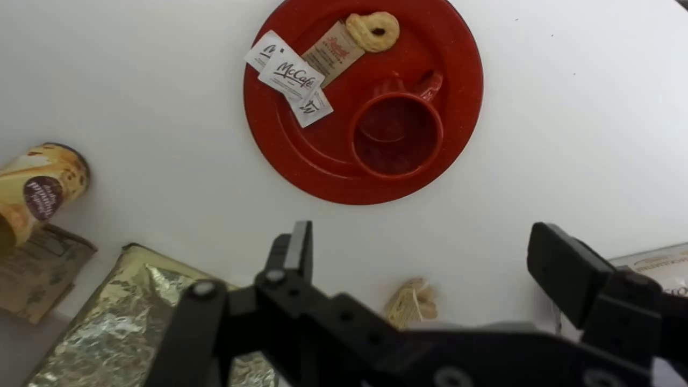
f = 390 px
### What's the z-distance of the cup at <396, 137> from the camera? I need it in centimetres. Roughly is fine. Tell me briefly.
Depth: 47 cm.

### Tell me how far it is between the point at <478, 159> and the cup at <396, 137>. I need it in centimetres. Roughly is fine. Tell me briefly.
~11 cm

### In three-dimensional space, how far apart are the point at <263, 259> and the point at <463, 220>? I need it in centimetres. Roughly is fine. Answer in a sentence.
It's about 28 cm.

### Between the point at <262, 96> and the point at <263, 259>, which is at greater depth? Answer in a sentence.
The more distant is the point at <263, 259>.

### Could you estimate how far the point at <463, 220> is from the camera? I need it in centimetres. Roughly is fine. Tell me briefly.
52 cm or so.

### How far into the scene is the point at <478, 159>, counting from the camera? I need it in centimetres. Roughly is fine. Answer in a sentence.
It's 48 cm away.

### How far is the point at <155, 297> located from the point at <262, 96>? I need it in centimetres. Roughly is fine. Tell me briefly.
About 30 cm.

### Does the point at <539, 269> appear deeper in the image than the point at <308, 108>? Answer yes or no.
no

